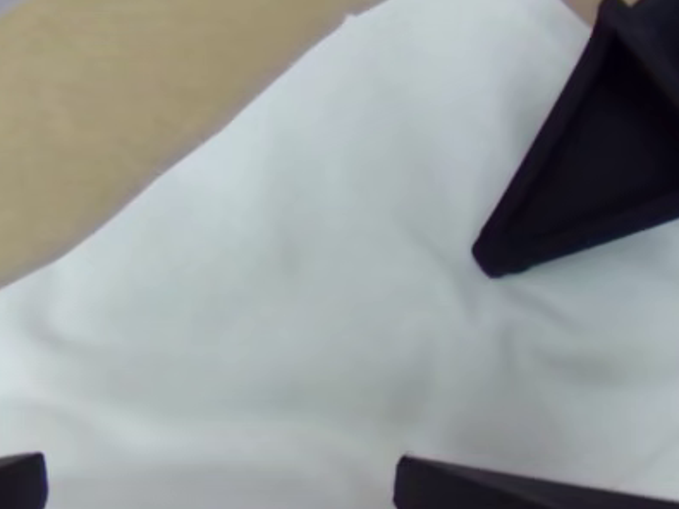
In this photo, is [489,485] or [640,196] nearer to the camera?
[489,485]

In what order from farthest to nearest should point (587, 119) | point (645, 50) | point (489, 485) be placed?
point (587, 119) > point (645, 50) > point (489, 485)

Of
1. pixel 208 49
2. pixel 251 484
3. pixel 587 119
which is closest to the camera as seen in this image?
pixel 587 119

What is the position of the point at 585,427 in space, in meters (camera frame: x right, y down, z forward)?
(0.083, 0.054, 0.179)

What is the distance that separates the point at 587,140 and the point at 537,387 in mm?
85

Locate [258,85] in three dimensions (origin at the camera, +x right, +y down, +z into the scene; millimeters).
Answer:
(-33, -74, 251)

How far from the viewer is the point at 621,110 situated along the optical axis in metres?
0.126

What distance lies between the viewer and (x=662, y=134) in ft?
0.397

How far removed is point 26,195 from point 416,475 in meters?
0.198

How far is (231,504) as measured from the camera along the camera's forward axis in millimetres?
159

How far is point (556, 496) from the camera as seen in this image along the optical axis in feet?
0.236

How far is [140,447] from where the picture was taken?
0.155 m

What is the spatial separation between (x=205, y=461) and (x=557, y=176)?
125 mm

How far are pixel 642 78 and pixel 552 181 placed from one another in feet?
0.117

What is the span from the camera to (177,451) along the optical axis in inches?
6.34

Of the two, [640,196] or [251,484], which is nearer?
[640,196]

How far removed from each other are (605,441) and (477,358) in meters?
0.054

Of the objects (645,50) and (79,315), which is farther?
(79,315)

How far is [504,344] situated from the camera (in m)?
0.184

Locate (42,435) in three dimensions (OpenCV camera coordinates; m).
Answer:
(-0.082, 0.050, 0.145)

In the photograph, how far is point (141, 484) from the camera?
146 millimetres

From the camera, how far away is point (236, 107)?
0.245m

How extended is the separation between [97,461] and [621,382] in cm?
16.8
